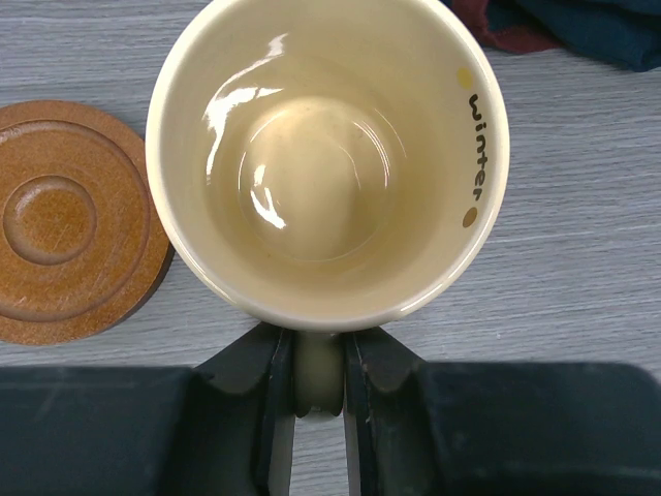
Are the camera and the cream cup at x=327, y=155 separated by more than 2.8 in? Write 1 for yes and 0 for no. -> 1
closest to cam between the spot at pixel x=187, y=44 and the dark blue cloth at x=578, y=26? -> the spot at pixel x=187, y=44
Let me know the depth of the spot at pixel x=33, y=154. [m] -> ~0.18 m
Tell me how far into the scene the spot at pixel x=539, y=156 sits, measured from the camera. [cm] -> ~21 cm
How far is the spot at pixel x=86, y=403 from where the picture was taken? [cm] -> ~3 cm
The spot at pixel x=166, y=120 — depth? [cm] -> ~9 cm
